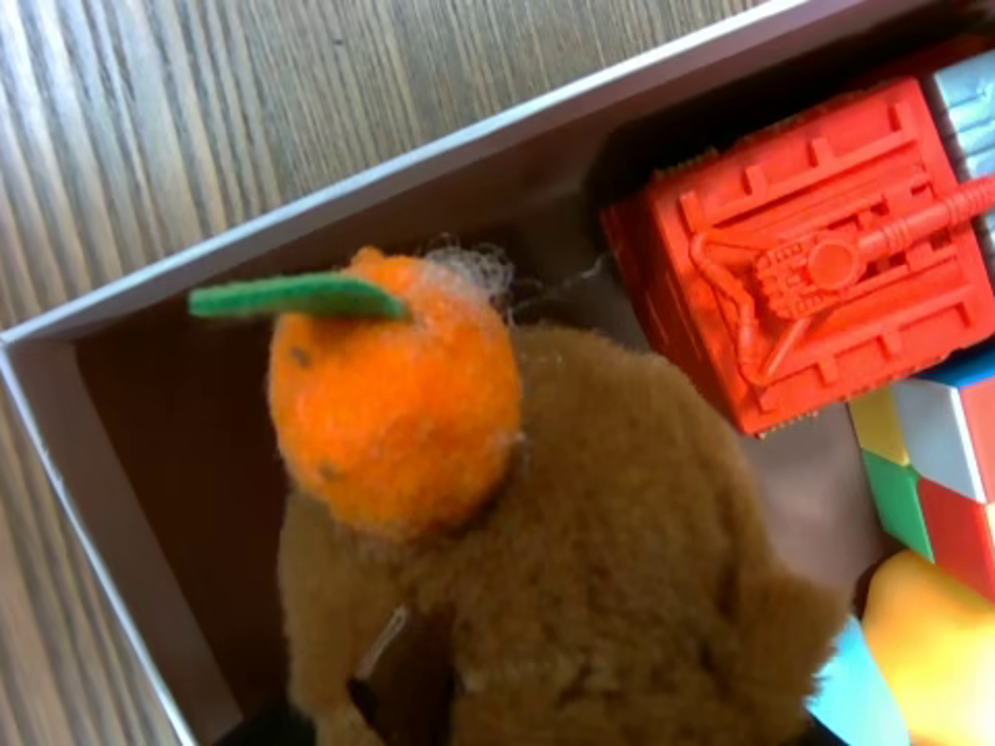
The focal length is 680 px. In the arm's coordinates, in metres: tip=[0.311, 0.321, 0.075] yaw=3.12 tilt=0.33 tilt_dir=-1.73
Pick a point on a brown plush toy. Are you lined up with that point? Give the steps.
Brown plush toy: at (542, 597)
Where the gripper would land: (537, 617)
Offset right in the picture ≈ 0.000 m
Offset up in the picture ≈ 0.013 m
Picture right, in the arm's axes = (cos(yaw), sin(yaw)) = (cos(3.12), sin(3.12)) = (-1.000, 0.022)
Picture up, in the arm's axes = (-sin(yaw), cos(yaw)) = (-0.022, -1.000)
Move = offset right × picture right + offset up × picture up = 0.000 × (-1.000, 0.022) + 0.013 × (-0.022, -1.000) = (0.000, -0.013) m
New position = tip + move = (0.311, 0.321) + (0.000, -0.013) = (0.311, 0.308) m
Length of the move = √(0.000² + (-0.013)²) = 0.013 m
Lined up (within 0.02 m)? 0.013 < 0.02, so yes
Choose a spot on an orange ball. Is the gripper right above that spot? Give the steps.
Orange ball: at (394, 392)
Where the gripper would land: (537, 617)
Offset right in the picture ≈ -0.015 m
Offset up in the picture ≈ 0.036 m
Picture right, in the arm's axes = (cos(yaw), sin(yaw)) = (cos(3.12), sin(3.12)) = (-1.000, 0.022)
Picture up, in the arm's axes = (-sin(yaw), cos(yaw)) = (-0.022, -1.000)
Move = offset right × picture right + offset up × picture up = -0.015 × (-1.000, 0.022) + 0.036 × (-0.022, -1.000) = (0.014, -0.036) m
New position = tip + move = (0.311, 0.321) + (0.014, -0.036) = (0.325, 0.285) m
Length of the move = √(0.014² + (-0.036)²) = 0.039 m
Lined up (within 0.02 m)? 0.039 ≥ 0.02, so no
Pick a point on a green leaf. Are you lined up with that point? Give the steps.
Green leaf: at (326, 293)
Where the gripper would land: (537, 617)
Offset right in the picture ≈ -0.021 m
Offset up in the picture ≈ 0.046 m
Picture right, in the arm's axes = (cos(yaw), sin(yaw)) = (cos(3.12), sin(3.12)) = (-1.000, 0.022)
Picture up, in the arm's axes = (-sin(yaw), cos(yaw)) = (-0.022, -1.000)
Move = offset right × picture right + offset up × picture up = -0.021 × (-1.000, 0.022) + 0.046 × (-0.022, -1.000) = (0.020, -0.046) m
New position = tip + move = (0.311, 0.321) + (0.020, -0.046) = (0.331, 0.275) m
Length of the move = √(0.020² + (-0.046)²) = 0.050 m
Lined up (within 0.02 m)? 0.050 ≥ 0.02, so no
